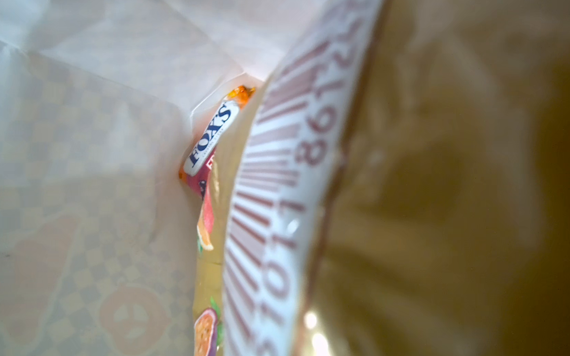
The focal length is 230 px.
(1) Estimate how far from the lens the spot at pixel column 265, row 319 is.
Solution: Depth: 6.3 cm.
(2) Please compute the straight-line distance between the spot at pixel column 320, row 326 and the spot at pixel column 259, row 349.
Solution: I get 2.1 cm.
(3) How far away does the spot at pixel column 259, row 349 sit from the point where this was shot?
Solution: Around 6.2 cm.
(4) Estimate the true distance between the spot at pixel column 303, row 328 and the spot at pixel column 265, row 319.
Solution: Looks like 1.3 cm.
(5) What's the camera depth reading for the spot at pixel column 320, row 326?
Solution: The depth is 5.3 cm.
